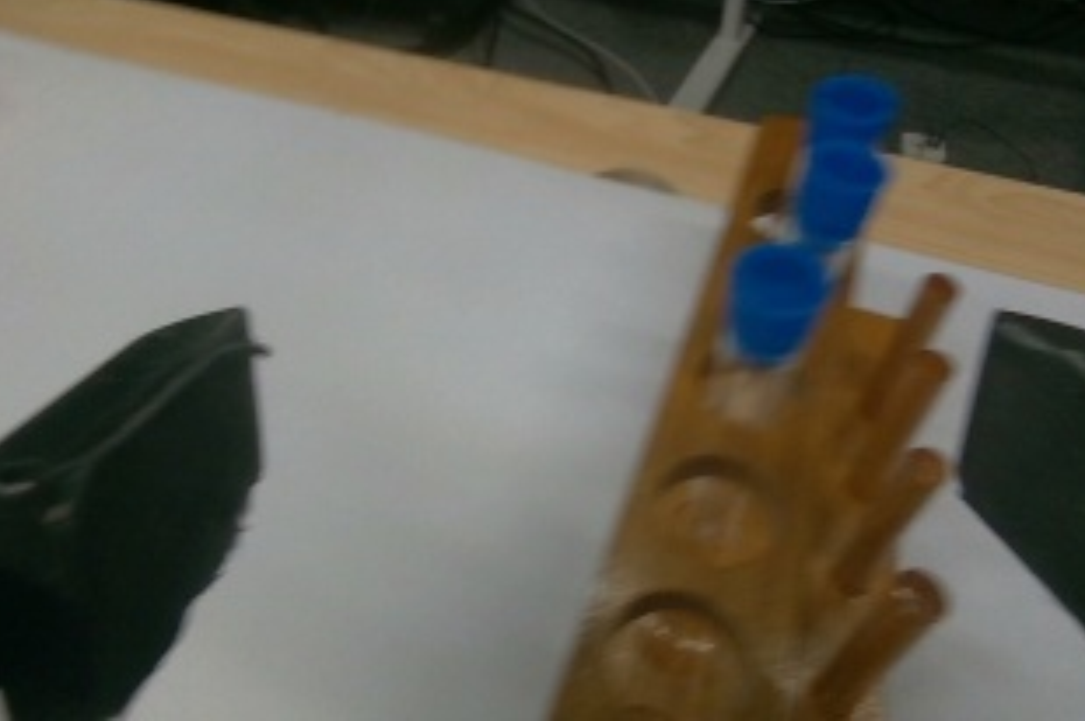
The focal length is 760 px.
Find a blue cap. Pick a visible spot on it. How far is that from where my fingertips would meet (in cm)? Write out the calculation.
Where the fingertips would meet: pixel (590, 344), depth ≈ 11.2 cm
Blue cap: pixel (775, 299), depth ≈ 12.8 cm
Forward = object depth - fingertip depth = 12.8 - 11.2 = 1.6 cm
Right of the fingertips ≈ 3.2 cm
Down from the fingertips ≈ -0.7 cm
Straight-line distance = √(forward² + right² + down²) = √(1.6² + 3.2² + (-0.7)²) = 3.6 cm
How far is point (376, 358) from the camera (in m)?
0.279
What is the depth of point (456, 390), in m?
0.269
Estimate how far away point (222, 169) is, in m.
0.363
